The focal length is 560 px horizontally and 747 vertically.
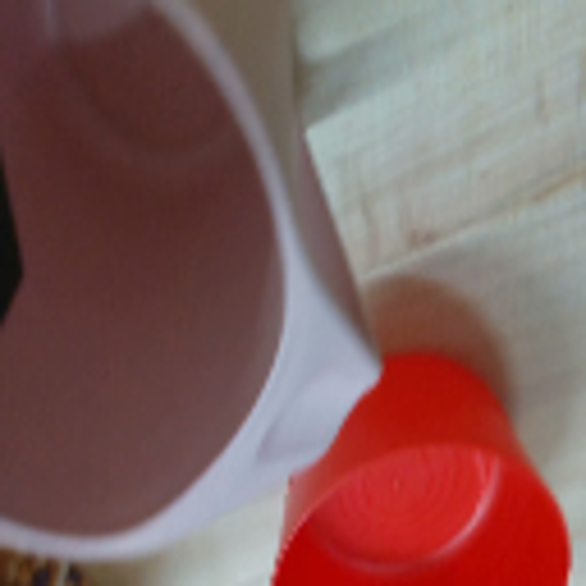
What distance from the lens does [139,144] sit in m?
0.167

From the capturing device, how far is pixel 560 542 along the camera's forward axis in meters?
0.210

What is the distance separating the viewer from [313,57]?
17.0cm

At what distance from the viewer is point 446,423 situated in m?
0.183

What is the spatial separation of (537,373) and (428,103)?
0.098m

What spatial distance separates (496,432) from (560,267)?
5.3cm

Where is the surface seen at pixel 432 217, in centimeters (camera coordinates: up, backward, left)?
(1.9, -19.3, -4.7)

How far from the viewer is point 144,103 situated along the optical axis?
163 mm

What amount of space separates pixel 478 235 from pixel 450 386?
1.60 inches

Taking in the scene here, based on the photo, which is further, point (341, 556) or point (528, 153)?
point (341, 556)

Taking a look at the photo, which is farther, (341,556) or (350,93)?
(341,556)

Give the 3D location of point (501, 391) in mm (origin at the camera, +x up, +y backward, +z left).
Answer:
(-30, -226, -82)

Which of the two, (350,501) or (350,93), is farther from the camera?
(350,501)

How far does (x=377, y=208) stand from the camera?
19.2cm

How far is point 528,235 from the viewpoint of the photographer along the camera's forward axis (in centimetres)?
19.8

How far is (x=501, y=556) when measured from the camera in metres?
0.235

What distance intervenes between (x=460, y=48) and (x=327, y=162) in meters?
0.047
